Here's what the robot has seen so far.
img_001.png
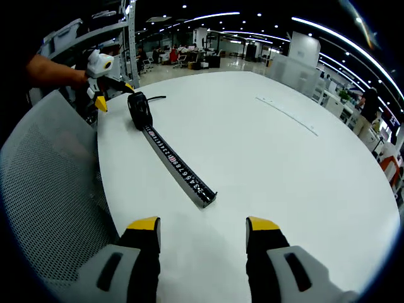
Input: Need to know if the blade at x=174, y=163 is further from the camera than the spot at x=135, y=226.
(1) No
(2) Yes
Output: (2)
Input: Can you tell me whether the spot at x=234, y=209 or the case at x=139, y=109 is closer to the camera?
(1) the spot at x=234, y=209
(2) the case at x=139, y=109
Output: (1)
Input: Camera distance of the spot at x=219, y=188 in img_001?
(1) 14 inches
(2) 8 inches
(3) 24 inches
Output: (2)
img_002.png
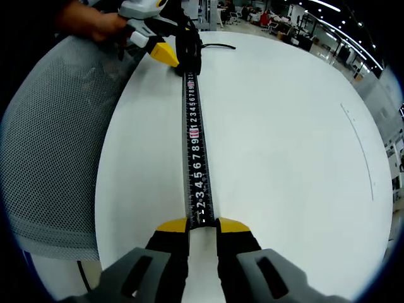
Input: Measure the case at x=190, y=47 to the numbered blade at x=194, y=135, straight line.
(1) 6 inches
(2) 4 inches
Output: (1)
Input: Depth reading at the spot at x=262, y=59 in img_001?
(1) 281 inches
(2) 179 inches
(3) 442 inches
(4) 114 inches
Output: (2)
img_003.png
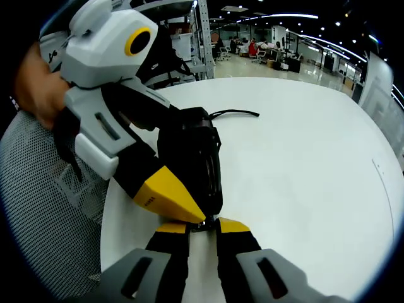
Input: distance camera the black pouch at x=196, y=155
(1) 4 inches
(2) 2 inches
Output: (1)
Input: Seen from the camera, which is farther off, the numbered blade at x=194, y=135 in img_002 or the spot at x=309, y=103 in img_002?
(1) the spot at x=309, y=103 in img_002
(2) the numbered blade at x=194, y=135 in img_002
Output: (1)
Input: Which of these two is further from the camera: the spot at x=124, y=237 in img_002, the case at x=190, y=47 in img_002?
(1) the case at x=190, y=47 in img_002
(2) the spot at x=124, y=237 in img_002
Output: (1)
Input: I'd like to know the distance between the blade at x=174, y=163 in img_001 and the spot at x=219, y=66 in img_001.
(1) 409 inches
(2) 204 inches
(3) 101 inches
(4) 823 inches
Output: (2)
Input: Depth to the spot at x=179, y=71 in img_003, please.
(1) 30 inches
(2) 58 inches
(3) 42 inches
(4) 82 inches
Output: (1)
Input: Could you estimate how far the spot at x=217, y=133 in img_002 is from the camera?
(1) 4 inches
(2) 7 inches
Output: (2)
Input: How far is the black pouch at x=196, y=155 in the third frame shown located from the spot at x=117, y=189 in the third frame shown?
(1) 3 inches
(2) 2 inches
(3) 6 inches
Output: (3)
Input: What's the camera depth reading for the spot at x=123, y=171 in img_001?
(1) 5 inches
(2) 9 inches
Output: (2)
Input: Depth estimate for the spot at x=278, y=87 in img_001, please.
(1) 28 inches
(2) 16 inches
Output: (1)
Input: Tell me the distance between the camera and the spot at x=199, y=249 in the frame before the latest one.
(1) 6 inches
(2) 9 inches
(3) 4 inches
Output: (3)
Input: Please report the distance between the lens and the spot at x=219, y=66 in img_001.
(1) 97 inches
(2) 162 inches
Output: (2)
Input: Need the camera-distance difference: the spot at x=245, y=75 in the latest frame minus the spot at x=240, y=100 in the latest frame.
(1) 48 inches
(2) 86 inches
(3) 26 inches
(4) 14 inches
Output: (2)
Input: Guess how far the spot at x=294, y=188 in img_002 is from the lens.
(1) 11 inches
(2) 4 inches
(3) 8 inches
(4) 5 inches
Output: (4)
